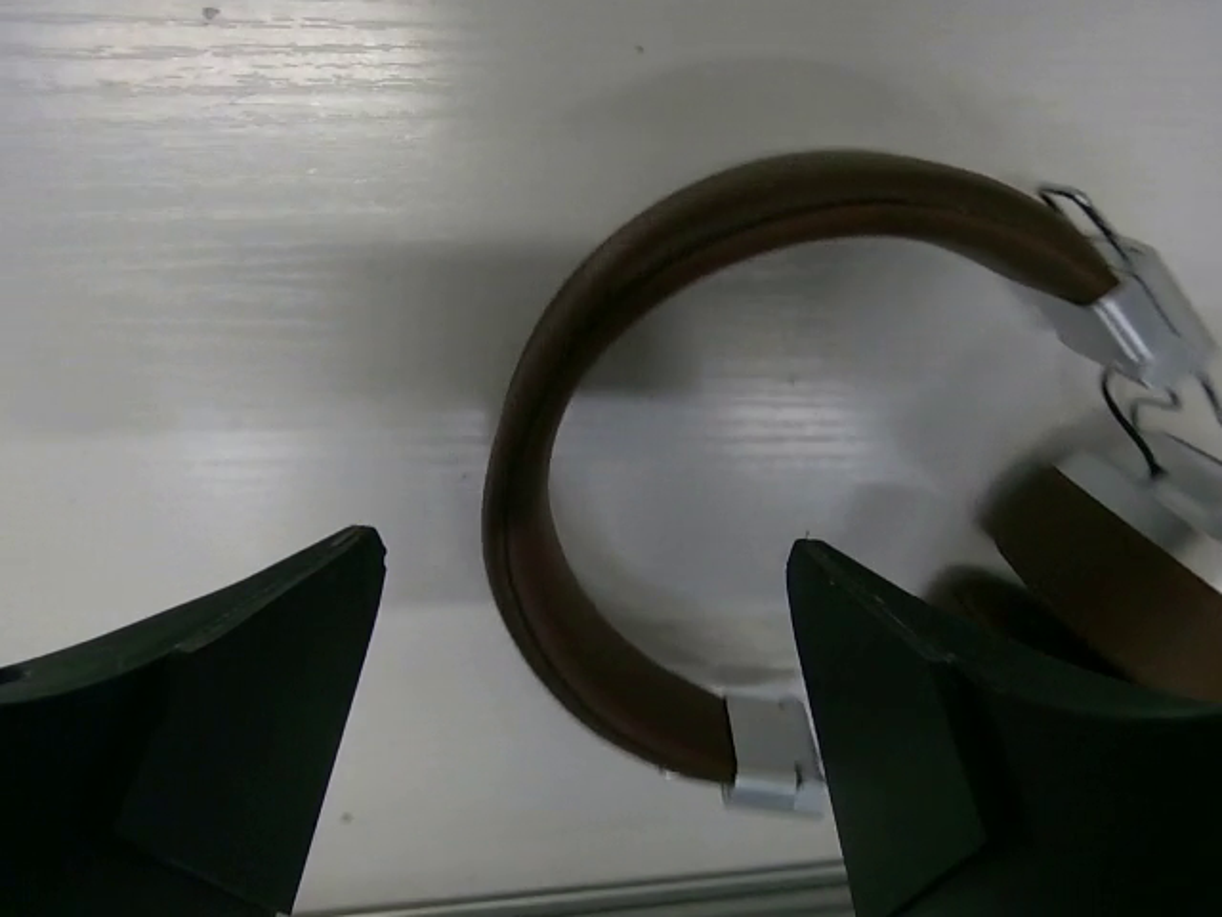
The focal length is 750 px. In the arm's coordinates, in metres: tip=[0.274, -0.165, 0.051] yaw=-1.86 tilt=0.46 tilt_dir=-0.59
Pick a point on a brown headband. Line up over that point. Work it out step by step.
Brown headband: at (766, 205)
Spot straight below the gripper: (563, 464)
Gap right in the picture ≈ 0.034 m
Gap up in the picture ≈ 0.064 m
Picture right, in the arm's axes = (cos(yaw), sin(yaw)) = (cos(-1.86), sin(-1.86)) = (-0.285, -0.958)
Picture up, in the arm's axes = (-sin(yaw), cos(yaw)) = (0.958, -0.285)
Move = gap right × picture right + gap up × picture up = 0.034 × (-0.285, -0.958) + 0.064 × (0.958, -0.285) = (0.052, -0.051) m
Goal = tip + move = (0.274, -0.165) + (0.052, -0.051) = (0.326, -0.216) m
Length of the move = √(0.052² + (-0.051)²) = 0.073 m
Already lined up (within 0.02 m)? 0.073 ≥ 0.02, so no
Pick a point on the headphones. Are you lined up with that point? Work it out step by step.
Headphones: at (1104, 533)
Spot straight below the gripper: (563, 464)
Gap right in the picture ≈ 0.115 m
Gap up in the picture ≈ -0.003 m
Picture right, in the arm's axes = (cos(yaw), sin(yaw)) = (cos(-1.86), sin(-1.86)) = (-0.285, -0.958)
Picture up, in the arm's axes = (-sin(yaw), cos(yaw)) = (0.958, -0.285)
Move = gap right × picture right + gap up × picture up = 0.115 × (-0.285, -0.958) + (-0.003) × (0.958, -0.285) = (-0.036, -0.109) m
Goal = tip + move = (0.274, -0.165) + (-0.036, -0.109) = (0.238, -0.274) m
Length of the move = √((-0.036)² + (-0.109)²) = 0.115 m
Lined up (within 0.02 m)? 0.115 ≥ 0.02, so no
